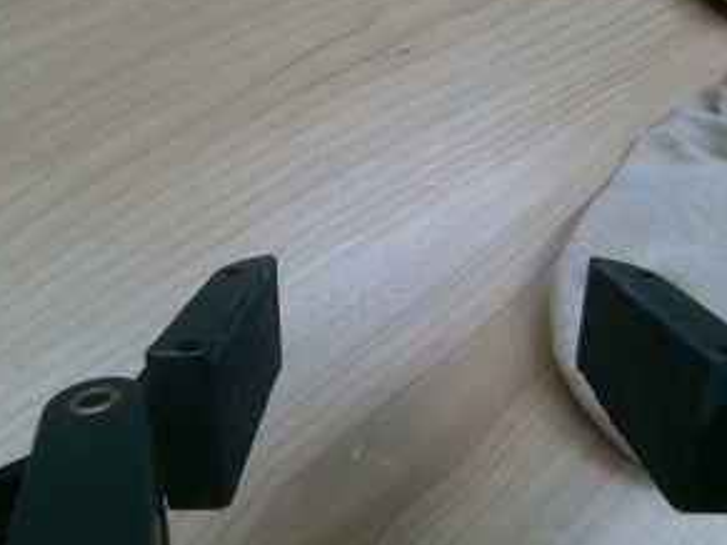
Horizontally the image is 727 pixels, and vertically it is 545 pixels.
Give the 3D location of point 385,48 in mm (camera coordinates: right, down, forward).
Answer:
(9, -85, 204)

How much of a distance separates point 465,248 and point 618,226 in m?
0.048

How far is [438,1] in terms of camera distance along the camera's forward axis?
0.220 metres

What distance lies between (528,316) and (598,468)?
0.140ft

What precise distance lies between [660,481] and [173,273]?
126 millimetres

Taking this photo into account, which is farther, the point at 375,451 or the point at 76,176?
the point at 76,176

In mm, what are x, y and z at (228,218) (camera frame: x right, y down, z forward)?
(-40, -16, 163)

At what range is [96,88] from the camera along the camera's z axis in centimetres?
18.6

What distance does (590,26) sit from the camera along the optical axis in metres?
0.217

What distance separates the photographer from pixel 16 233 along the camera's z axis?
0.516 ft

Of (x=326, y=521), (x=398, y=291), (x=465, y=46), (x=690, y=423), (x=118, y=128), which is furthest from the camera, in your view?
(x=465, y=46)

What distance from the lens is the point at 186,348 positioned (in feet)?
0.236

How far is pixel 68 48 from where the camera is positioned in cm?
19.5

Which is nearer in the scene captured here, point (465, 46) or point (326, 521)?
point (326, 521)

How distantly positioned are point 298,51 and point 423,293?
0.108m

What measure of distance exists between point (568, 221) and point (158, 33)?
162 mm

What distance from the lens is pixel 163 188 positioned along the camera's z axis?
167 millimetres

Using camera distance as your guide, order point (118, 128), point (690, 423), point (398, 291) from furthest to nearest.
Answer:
point (118, 128)
point (398, 291)
point (690, 423)

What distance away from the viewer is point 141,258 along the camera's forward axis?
0.155 metres

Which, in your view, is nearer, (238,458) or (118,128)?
(238,458)

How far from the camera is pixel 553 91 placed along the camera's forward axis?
19.7cm

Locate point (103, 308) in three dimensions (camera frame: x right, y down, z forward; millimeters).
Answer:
(-70, 10, 148)

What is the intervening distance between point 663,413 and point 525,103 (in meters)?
0.143
